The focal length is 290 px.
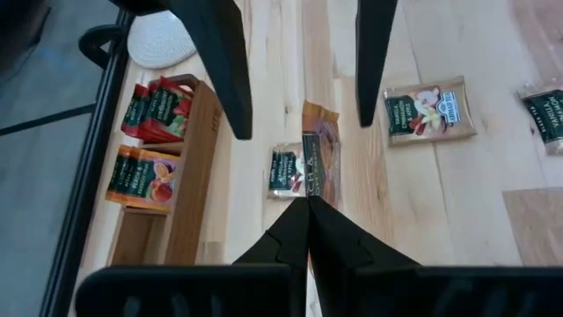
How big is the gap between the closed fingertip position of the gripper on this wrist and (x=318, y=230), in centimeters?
2.7

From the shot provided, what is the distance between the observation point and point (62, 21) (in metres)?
2.592

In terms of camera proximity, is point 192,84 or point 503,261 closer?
point 503,261

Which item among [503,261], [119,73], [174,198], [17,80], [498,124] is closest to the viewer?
[503,261]

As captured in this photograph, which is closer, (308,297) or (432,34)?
(308,297)

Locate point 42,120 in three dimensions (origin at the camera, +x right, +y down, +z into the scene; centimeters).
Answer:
(-182.2, -31.0, 213.4)

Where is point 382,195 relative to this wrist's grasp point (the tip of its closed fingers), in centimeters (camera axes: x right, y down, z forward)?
(8.3, 1.4, 15.7)

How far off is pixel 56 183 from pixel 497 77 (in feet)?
7.430

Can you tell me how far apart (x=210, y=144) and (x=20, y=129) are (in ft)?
8.858

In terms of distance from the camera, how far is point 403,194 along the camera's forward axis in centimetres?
26.0

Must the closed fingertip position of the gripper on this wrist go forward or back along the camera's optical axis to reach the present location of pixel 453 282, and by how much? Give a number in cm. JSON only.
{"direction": "back", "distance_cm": 7.5}

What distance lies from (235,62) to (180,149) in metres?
0.238

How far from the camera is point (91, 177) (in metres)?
0.415

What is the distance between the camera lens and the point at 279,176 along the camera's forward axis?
0.309 meters

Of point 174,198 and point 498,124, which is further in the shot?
point 174,198

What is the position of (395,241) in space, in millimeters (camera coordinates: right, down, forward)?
(99, 71, 250)

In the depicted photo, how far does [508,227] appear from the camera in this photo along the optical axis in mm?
223

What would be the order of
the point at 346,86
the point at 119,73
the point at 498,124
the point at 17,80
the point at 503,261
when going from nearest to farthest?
1. the point at 503,261
2. the point at 498,124
3. the point at 346,86
4. the point at 119,73
5. the point at 17,80

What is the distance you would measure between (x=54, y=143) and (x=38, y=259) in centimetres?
78.3

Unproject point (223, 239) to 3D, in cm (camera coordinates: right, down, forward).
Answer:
(-6.6, 8.6, 31.4)

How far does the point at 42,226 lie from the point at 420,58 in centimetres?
220.0

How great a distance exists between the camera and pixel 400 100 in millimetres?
287

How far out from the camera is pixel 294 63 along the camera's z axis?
360 millimetres

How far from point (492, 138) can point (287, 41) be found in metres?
0.260

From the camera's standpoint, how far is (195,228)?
12.63 inches

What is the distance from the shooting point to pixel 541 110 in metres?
0.237

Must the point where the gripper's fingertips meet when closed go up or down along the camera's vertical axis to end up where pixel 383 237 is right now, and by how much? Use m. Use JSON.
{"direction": "down", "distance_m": 0.049}
